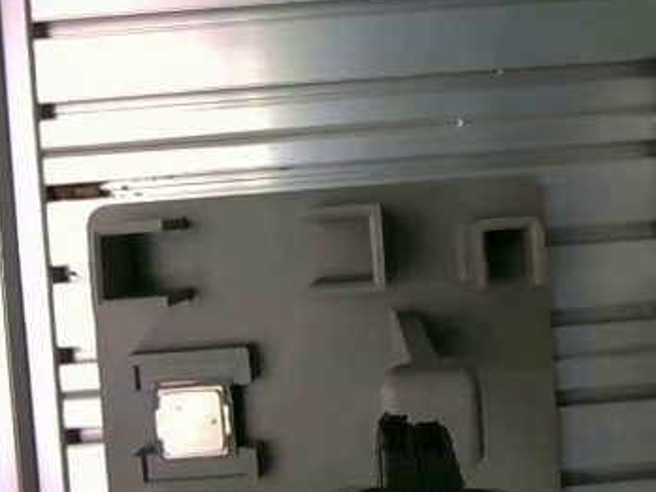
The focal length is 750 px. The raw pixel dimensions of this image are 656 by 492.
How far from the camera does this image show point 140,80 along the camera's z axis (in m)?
0.368

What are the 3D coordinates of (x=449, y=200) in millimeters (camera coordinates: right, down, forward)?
(59, -22, 356)

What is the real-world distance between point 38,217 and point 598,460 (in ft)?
0.982

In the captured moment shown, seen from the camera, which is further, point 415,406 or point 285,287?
point 285,287

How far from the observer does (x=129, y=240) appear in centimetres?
35.9

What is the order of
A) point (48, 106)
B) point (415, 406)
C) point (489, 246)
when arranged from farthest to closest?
point (48, 106)
point (489, 246)
point (415, 406)

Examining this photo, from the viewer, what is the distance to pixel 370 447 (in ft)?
1.192

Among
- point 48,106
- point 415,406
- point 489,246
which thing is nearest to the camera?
point 415,406

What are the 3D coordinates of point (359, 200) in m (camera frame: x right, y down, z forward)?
(0.015, -0.022, 0.361)

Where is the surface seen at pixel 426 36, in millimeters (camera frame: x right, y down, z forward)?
(48, -102, 358)

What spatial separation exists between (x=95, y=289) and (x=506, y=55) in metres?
0.219

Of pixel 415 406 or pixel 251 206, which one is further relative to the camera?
pixel 251 206

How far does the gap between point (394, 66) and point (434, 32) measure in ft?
0.083

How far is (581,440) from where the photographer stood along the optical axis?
36.2 cm

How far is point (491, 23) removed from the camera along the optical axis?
1.166ft

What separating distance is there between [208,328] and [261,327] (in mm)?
25

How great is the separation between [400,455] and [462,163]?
23.5cm

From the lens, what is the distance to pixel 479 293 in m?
0.357

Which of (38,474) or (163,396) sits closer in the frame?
(163,396)

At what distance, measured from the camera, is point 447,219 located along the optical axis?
357 mm

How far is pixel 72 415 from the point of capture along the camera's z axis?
0.378 meters

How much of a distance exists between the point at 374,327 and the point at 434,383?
14.0 cm

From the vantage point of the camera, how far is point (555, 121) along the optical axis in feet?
1.169
